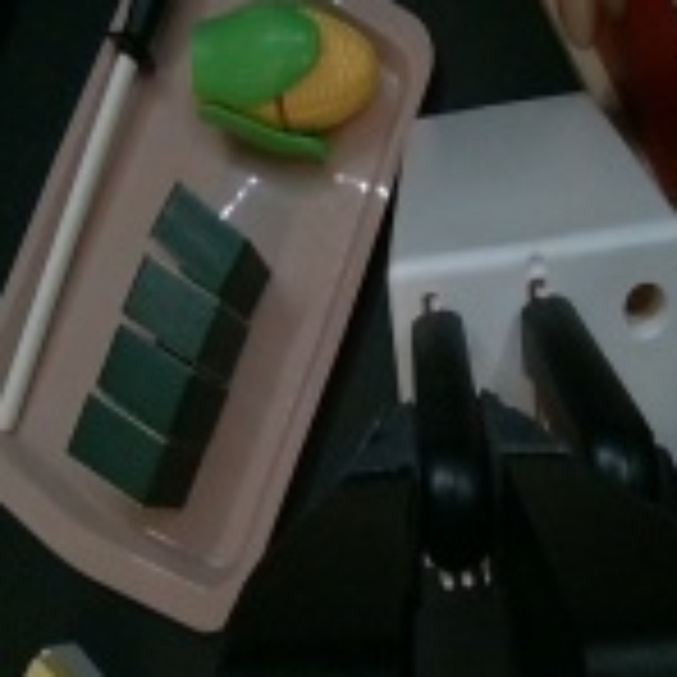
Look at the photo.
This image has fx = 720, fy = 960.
Which is nearer to the camera, would you say: the dark green block near [185, 345] or the knife near [93, 162]?
dark green block
So how far is the dark green block near [185, 345] from the knife near [93, 162] (mm)?
93
At what distance from the camera does the pink tray near [48, 459] appear (mm)?
325
Work out how far the green-orange vegetable near [285, 70] is from the camera's viewpoint. I need it in mm.
294
From where this photo was taken, how far away is the point at [482, 70] (mm)?
314
